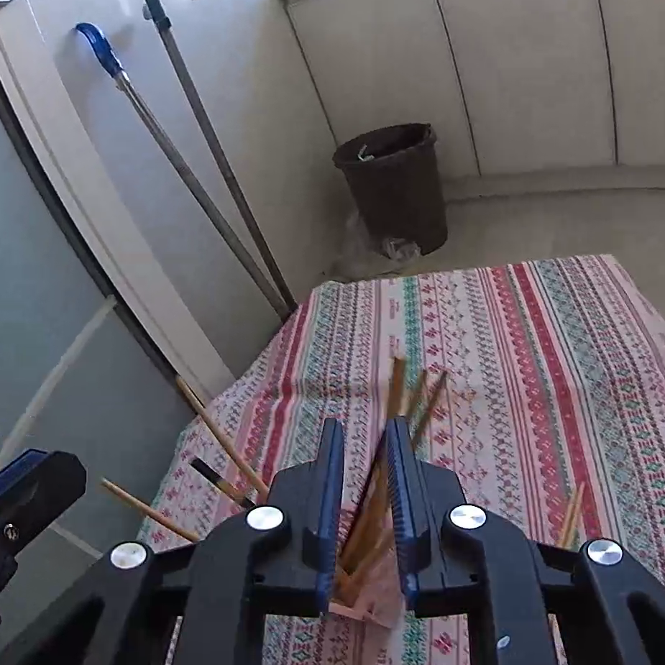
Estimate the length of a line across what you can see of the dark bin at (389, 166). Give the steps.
Real size ≈ 21.4 cm
Edge pixels: (353, 196), (440, 185)
Size in pixels = sqrt((440 - 353)^2 + (196 - 185)^2) = 88 px
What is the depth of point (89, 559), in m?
0.37
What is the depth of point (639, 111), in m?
0.89
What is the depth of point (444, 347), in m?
0.49
